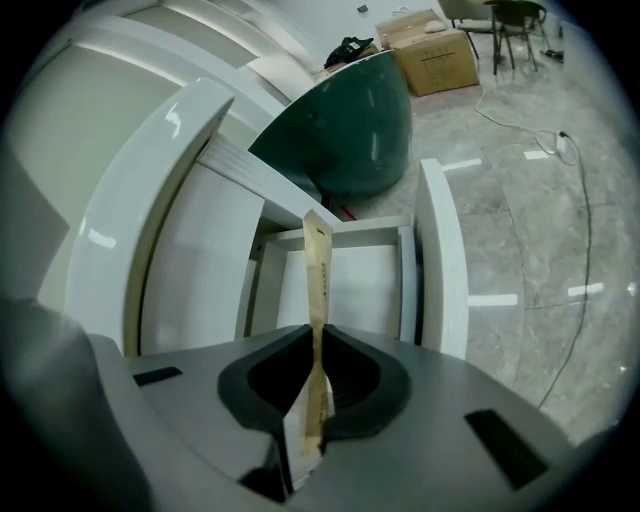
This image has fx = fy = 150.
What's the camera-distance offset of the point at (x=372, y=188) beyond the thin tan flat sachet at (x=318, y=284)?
about 61.1 cm
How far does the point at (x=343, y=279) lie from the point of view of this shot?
about 22.8 cm
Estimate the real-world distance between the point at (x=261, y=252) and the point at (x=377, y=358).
about 24.4 cm
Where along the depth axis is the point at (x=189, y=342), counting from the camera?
about 10.3 cm
